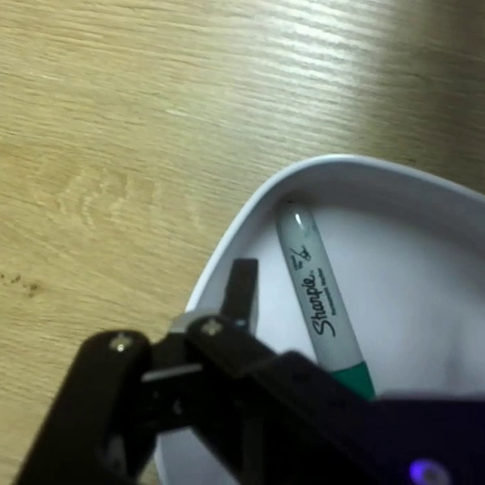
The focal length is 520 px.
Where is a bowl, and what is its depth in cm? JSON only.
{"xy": [440, 274], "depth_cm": 27.7}
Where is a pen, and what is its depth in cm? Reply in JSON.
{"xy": [321, 295], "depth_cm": 26.5}
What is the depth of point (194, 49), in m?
0.28
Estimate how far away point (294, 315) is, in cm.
27.9
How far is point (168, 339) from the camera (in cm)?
12.1
